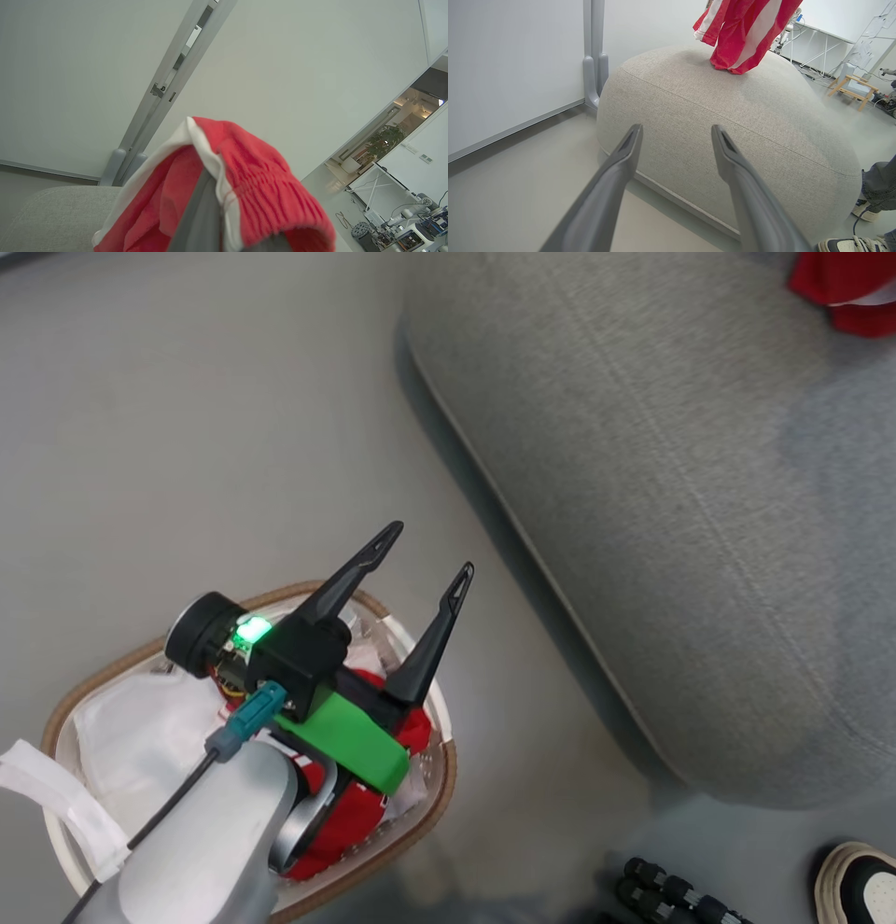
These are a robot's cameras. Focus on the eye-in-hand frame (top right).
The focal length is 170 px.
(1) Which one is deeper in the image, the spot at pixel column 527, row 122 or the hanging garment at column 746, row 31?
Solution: spot at pixel column 527, row 122
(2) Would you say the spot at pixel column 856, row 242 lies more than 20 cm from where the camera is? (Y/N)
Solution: Y.
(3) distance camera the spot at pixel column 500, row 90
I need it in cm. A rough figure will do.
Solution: 38
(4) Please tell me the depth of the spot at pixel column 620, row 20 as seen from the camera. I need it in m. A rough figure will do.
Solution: 0.61
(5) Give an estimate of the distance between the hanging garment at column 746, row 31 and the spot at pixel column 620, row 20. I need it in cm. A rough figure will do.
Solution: 46
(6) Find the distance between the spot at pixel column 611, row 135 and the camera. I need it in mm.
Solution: 383
